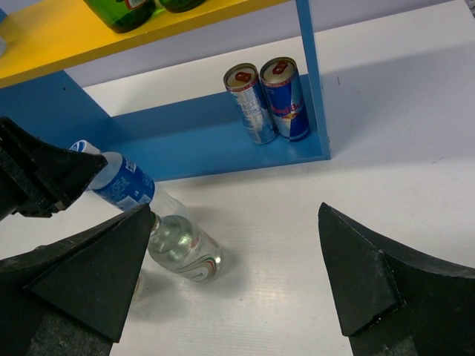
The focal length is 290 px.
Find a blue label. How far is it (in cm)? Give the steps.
Location: (130, 188)
Edges: (114, 204), (143, 171)
Span in the image = √((143 - 114)² + (204 - 171)²) = 44 px
Physical span ≈ 5.5 cm
Depth = focal length × physical span / span in the image = 290 × 5.5 / 44 = 36.2 cm
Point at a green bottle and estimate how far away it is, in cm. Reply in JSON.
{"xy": [122, 15], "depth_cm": 29.5}
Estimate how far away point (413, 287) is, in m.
0.06
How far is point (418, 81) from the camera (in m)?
0.49
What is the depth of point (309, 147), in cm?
47.7
